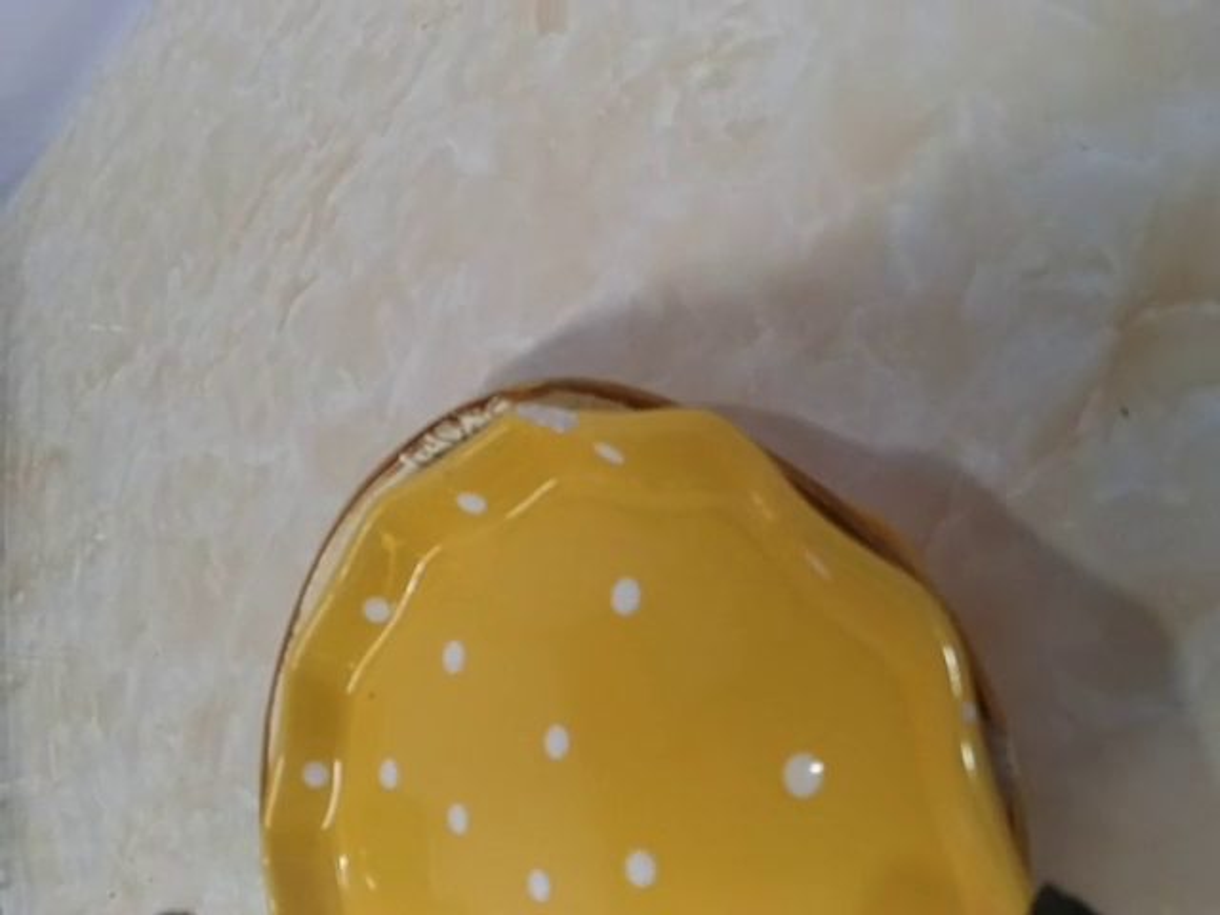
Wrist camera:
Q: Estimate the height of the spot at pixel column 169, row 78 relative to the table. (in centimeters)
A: Its height is 0.0 centimetres.
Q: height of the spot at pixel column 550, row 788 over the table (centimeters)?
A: Its height is 3.9 centimetres.
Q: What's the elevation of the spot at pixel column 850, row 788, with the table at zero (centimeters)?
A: Its height is 4.5 centimetres.
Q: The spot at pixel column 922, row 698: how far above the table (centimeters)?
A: It's 5.2 centimetres up.
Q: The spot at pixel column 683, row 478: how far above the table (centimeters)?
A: Its height is 4.6 centimetres.
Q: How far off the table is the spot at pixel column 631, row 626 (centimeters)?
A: It's 3.9 centimetres up.
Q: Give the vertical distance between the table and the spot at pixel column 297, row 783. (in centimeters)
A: Its height is 4.1 centimetres.
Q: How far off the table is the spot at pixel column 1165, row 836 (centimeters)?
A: It's 0.0 centimetres up.
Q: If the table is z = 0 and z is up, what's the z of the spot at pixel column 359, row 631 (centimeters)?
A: It's 3.8 centimetres up.
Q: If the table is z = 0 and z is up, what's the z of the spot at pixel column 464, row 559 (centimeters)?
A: It's 3.6 centimetres up.
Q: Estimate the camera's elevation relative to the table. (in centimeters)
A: The camera is at 19.5 centimetres.
